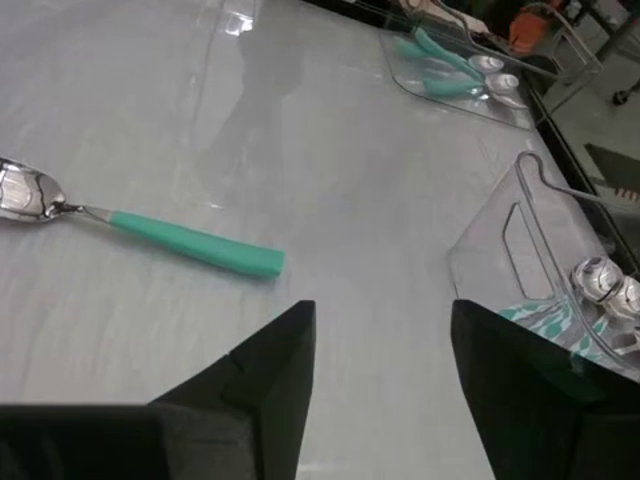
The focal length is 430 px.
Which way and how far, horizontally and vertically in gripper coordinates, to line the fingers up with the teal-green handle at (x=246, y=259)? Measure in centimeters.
left: 7.2; down: 5.3
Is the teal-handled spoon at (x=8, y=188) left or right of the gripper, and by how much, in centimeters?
left: 20.0
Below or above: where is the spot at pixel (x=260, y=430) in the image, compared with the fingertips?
below
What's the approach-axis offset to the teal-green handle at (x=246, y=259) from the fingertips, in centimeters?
16.2
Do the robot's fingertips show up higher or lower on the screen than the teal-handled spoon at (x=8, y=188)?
lower
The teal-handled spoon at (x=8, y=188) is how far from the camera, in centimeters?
24.3
